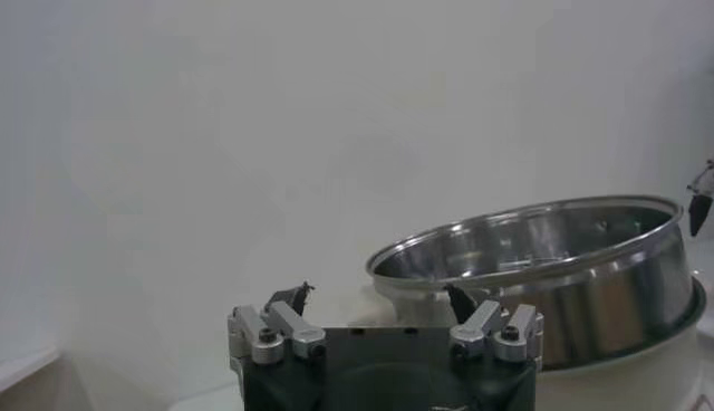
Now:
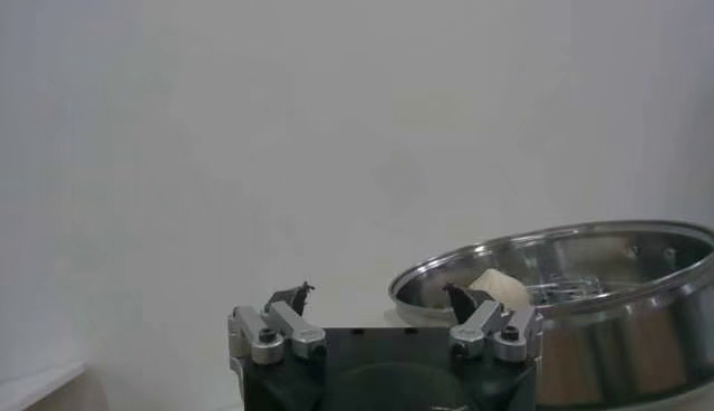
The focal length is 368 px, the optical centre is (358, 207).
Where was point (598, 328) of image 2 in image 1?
[564, 292]
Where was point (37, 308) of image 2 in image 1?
[6, 295]
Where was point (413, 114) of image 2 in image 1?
[392, 96]
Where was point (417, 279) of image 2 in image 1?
[395, 256]
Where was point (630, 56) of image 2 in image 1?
[605, 40]
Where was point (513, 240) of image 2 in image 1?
[489, 219]
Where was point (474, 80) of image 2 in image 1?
[453, 63]
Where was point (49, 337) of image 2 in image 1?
[20, 324]
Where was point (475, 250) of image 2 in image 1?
[452, 229]
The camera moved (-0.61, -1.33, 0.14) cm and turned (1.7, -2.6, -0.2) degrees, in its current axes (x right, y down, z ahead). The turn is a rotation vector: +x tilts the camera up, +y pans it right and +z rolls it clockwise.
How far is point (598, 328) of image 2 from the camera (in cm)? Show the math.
In image 1: (564, 292)
Lens distortion: small
Corrected for the turn = (564, 292) rotated by (-1.7, 2.6, 0.2) degrees = (588, 307)
Parallax in y = 307 − 328 = -21 px
Pixels from centre = 307 − 207 = 100 px
Depth = (focal length × move down − pixels from centre × move ahead) ÷ parallax = (368 × (-1.33) − 100 × 0.14) ÷ (-21) = (-489.44 − 14) ÷ (-21) = -503.44 ÷ (-21) = 24.0 cm
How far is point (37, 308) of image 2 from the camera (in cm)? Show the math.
In image 1: (6, 295)
Lens distortion: small
Corrected for the turn = (6, 295) rotated by (-1.7, 2.6, 0.2) degrees = (34, 302)
Parallax in y = 302 − 308 = -6 px, too small to triangulate
Estimated depth ≈ 69.9 cm
